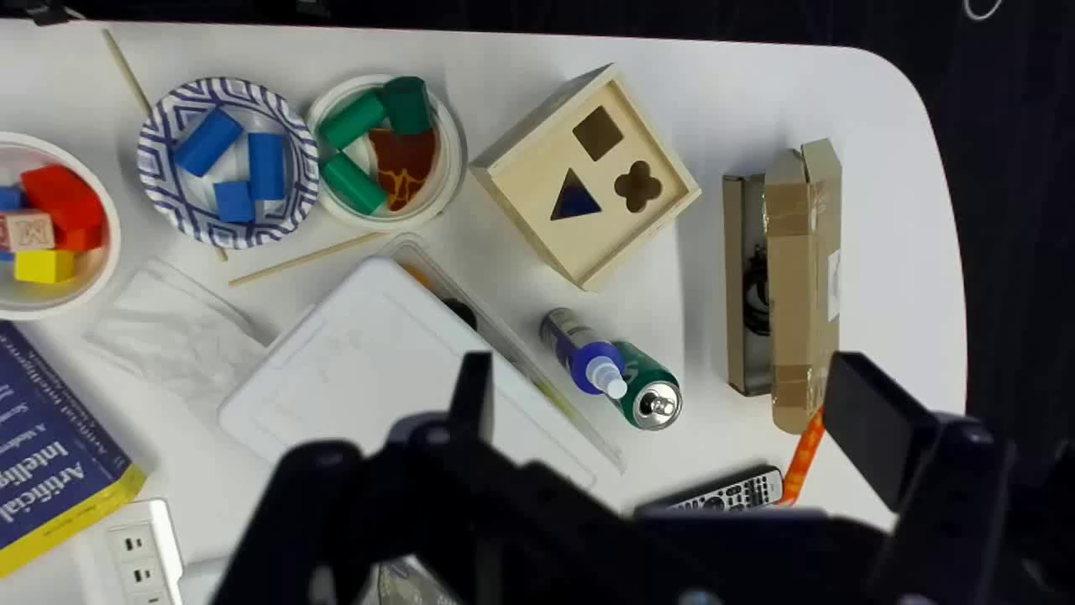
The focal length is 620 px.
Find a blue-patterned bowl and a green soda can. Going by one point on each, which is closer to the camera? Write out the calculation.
Blue-patterned bowl: at (177, 190), depth ≈ 56.6 cm
Green soda can: at (651, 404), depth ≈ 63.2 cm
Depths: 56.6 < 63.2
Closer: blue-patterned bowl
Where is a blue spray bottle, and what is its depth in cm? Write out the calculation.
Location: (591, 360)
Edge pixels: (566, 369), (604, 340)
Apparent span = √((604 - 566)² + (369 - 340)²) = 48 px
Real span ≈ 4.5 cm
Depth = focal length × real span / apparent span = 620 × 4.5 / 48 = 58.1 cm
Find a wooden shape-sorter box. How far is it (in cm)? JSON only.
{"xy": [588, 181], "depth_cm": 53.4}
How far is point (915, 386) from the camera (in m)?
0.869
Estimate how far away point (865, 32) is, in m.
1.645
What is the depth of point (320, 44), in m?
0.584
